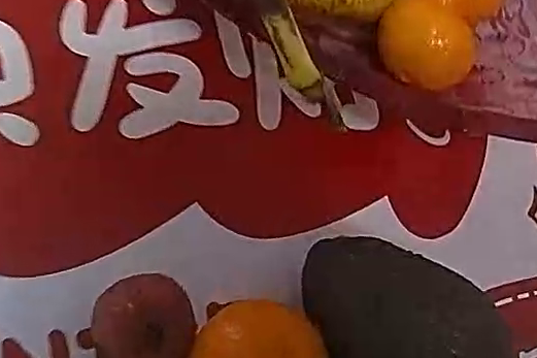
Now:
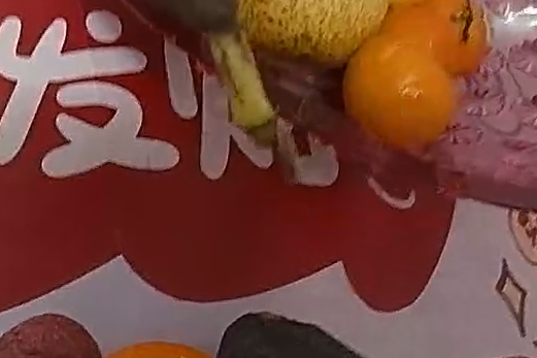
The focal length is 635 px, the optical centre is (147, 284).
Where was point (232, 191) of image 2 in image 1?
[288, 140]
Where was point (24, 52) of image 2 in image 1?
[90, 29]
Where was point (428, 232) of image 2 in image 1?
[463, 166]
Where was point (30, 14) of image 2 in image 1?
out of view
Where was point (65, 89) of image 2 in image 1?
[132, 60]
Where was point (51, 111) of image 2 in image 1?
[122, 81]
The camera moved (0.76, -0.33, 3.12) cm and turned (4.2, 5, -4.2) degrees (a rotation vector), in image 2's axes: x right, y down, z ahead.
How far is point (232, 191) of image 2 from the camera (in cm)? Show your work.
Match in image 1: (288, 140)
Lens distortion: small
Corrected for the turn = (288, 140) rotated by (-4.2, -5, 4.2) degrees = (238, 198)
Parallax in y = 198 - 191 = 7 px, too small to triangulate
Estimated depth ~ 22.4 cm
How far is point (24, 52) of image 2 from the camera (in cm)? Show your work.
Match in image 1: (90, 29)
Lens distortion: too large to triangulate
Estimated depth ~ 22.4 cm
